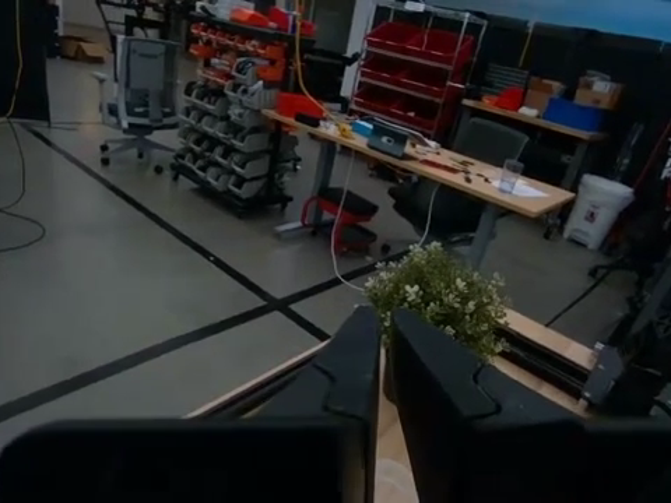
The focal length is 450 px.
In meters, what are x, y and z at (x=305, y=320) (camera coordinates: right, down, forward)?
(-0.160, 0.370, 2.427)

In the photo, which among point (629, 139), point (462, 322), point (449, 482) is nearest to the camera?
point (449, 482)

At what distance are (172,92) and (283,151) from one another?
148.7cm

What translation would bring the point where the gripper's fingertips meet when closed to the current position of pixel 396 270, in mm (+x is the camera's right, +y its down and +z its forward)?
(66, 4, 471)

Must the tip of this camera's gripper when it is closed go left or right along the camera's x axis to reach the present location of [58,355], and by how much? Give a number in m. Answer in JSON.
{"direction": "left", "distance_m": 1.158}

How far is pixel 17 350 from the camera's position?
73.35 inches

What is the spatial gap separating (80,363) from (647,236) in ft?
12.961

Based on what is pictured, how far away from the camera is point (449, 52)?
4.988m

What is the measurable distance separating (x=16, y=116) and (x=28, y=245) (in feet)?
8.700

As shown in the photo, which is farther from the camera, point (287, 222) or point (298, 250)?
point (287, 222)

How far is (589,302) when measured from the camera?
3.268 metres

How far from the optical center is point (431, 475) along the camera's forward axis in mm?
76

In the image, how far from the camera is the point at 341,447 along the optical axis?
4.0cm

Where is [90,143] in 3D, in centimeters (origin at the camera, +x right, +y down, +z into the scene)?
(-235.5, -104.1, 437.0)

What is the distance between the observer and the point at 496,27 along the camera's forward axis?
187.60 inches

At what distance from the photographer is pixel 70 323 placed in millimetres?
2061

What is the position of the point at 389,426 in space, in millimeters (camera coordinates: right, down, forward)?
(70, 227, 582)

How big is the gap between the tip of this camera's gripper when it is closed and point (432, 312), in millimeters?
431

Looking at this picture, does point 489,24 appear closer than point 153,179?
No

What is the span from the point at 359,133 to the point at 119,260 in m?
1.644

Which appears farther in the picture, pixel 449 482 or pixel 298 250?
pixel 298 250

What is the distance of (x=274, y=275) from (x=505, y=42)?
3734 millimetres

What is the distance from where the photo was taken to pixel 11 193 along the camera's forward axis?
3.120 metres

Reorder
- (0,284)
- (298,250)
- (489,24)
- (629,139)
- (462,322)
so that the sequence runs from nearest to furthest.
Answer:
1. (462,322)
2. (0,284)
3. (298,250)
4. (629,139)
5. (489,24)

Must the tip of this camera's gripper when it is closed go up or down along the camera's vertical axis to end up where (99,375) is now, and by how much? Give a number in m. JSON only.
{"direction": "down", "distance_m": 0.476}

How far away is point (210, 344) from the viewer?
2110mm

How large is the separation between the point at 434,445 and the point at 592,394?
75.4cm
